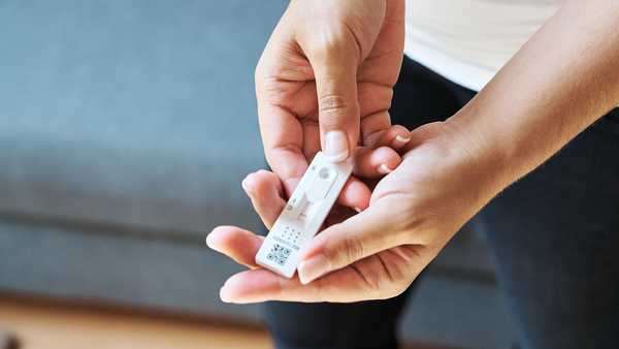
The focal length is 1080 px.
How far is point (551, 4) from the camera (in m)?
0.511
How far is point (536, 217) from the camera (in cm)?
55.4
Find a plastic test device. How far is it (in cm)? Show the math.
Location: (303, 215)
Edges: (269, 268), (349, 159)
Span in pixels = √((349 - 269)² + (268 - 159)²) = 135 px
True span ≈ 6.3 cm
Depth = focal length × true span / span in pixels = 1080 × 6.3 / 135 = 50.4 cm
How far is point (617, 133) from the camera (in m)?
0.520
